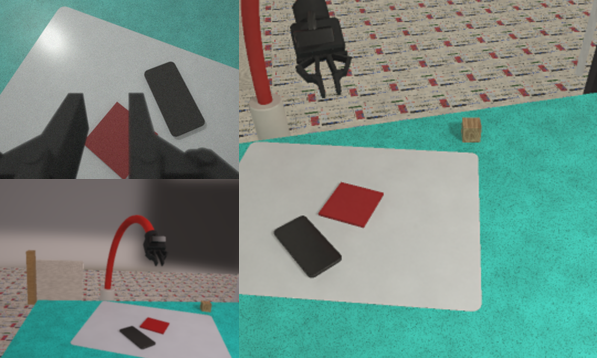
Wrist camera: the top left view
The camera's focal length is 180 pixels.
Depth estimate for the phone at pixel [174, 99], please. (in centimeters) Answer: 35.0 cm
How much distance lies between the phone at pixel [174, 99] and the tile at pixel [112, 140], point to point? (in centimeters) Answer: 14.5 cm
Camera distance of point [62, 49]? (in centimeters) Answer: 40.9 cm
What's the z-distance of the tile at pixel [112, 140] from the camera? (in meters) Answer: 0.335 m
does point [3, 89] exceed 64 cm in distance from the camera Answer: No
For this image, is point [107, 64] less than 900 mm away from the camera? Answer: Yes
